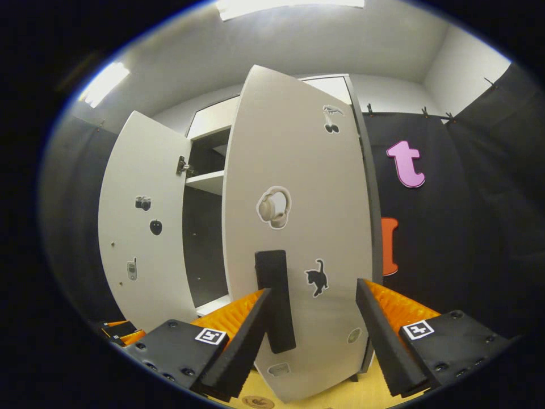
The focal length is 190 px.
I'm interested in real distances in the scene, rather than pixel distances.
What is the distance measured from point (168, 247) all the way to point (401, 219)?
916 mm

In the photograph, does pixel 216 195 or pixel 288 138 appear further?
pixel 216 195

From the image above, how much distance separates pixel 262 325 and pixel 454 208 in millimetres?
1009

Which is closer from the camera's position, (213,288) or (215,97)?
(213,288)

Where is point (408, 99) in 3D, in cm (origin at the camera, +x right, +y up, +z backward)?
(128.8, 126.3, -115.6)

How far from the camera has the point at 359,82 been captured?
1355 millimetres

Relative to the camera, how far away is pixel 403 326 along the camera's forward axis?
5.1 centimetres

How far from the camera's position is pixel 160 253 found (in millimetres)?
430

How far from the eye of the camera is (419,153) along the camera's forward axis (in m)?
0.665

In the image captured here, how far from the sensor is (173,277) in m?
0.451

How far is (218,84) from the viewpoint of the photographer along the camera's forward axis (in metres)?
1.795

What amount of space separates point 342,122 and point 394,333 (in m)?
0.357

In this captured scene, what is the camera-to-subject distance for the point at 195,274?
54.8cm

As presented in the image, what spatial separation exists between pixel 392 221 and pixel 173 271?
0.883m

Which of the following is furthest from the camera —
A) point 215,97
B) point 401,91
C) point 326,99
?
point 215,97

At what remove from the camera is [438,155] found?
623mm

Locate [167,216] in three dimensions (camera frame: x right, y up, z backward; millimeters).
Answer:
(-314, -35, -472)

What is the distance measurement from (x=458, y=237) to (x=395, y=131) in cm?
73.2

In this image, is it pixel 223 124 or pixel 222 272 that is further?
pixel 222 272

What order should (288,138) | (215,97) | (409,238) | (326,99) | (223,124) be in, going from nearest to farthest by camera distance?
(288,138) → (326,99) → (223,124) → (409,238) → (215,97)

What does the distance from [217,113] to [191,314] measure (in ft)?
2.479

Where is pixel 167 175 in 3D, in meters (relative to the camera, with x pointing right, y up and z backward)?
(-0.320, 0.098, -0.477)

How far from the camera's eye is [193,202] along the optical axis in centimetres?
59.4
